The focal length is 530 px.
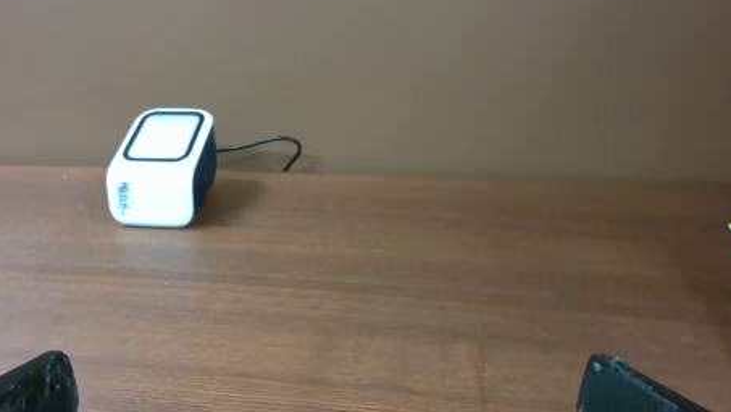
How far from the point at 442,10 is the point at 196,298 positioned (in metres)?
0.385

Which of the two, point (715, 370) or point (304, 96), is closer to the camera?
point (715, 370)

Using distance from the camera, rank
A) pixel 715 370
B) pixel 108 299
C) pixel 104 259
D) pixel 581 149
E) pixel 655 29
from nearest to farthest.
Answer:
pixel 715 370, pixel 108 299, pixel 104 259, pixel 655 29, pixel 581 149

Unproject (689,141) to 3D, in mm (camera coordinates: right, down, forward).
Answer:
(362, -73, 607)

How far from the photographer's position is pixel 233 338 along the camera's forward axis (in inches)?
14.74

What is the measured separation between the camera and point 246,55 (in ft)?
1.931

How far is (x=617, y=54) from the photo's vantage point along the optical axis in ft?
1.870

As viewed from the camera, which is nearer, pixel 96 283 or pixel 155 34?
pixel 96 283

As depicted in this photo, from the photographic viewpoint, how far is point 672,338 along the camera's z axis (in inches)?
15.25

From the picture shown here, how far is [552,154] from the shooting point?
62.2 centimetres

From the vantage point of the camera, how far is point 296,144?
2.074ft

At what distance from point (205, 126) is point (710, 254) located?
0.493m

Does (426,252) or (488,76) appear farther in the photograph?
(488,76)

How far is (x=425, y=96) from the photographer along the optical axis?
599 mm

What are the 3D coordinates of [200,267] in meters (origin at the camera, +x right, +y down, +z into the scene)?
(-0.145, 0.054, 0.452)

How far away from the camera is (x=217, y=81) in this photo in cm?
60.3

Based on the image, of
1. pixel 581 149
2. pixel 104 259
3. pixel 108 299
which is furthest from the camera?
pixel 581 149

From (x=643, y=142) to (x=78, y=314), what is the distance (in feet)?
1.966

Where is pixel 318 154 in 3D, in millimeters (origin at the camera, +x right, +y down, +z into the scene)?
(-58, -63, 636)

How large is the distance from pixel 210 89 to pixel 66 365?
558 mm

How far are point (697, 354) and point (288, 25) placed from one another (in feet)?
1.566

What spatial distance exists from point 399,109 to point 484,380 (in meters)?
0.346

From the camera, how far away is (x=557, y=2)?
1.803ft
